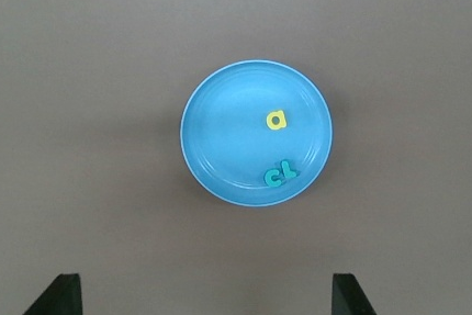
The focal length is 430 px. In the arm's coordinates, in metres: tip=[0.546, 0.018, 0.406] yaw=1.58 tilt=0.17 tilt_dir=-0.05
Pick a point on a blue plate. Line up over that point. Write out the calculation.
Blue plate: pixel (257, 120)
Spot straight below the gripper: (229, 90)
Offset right in the image ≈ 0.037 m
Offset up in the image ≈ -0.040 m
Image right, in the arm's axes = (cos(yaw), sin(yaw)) = (cos(1.58), sin(1.58)) = (-0.009, 1.000)
Image up, in the arm's axes = (-sin(yaw), cos(yaw)) = (-1.000, -0.009)
Move = offset right × image right + offset up × image up = 0.037 × (-0.009, 1.000) + (-0.040) × (-1.000, -0.009) = (0.040, 0.037) m
Goal = tip + move = (0.546, 0.018) + (0.040, 0.037) = (0.586, 0.055) m
Distance to move = √(0.040² + 0.037²) = 0.054 m
Lined up before moving (within 0.02 m)? 0.054 ≥ 0.02, so no
